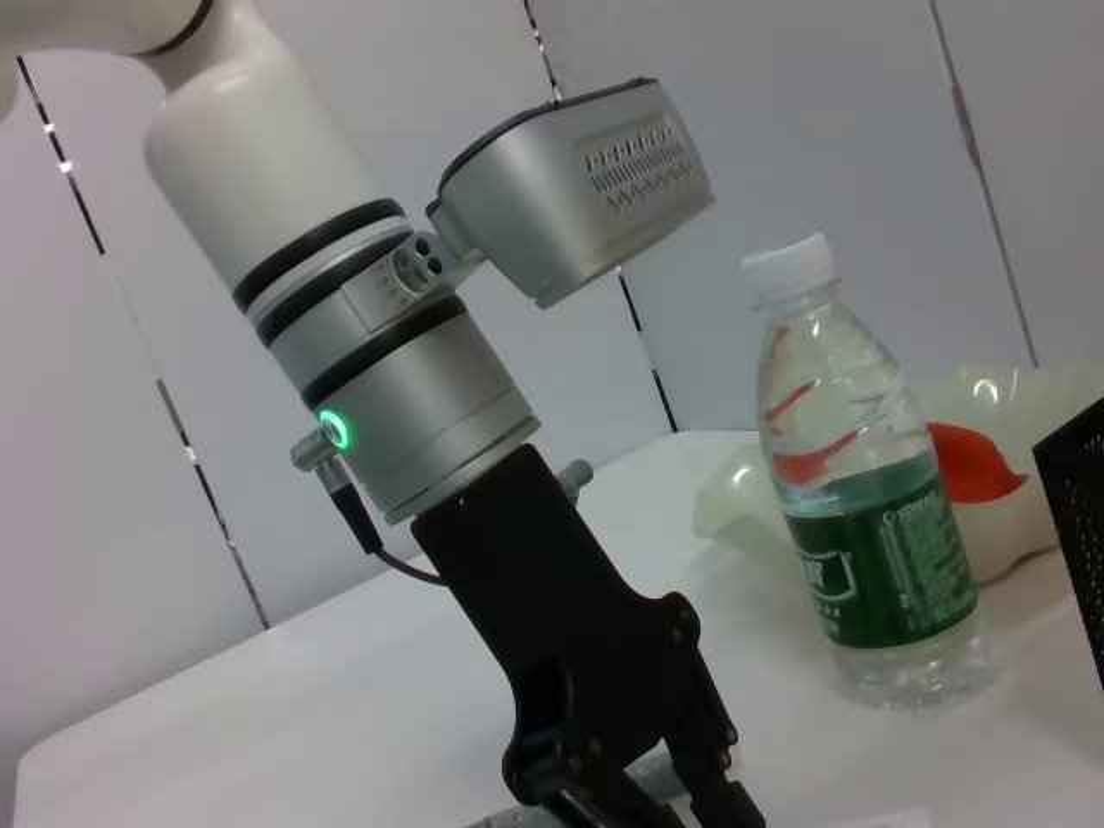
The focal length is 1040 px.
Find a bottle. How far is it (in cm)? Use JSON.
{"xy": [849, 449], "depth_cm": 37.0}
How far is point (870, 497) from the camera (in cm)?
37.1
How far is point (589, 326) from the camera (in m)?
0.941
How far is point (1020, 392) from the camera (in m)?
0.558
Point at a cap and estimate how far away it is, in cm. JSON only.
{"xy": [796, 268], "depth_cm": 36.7}
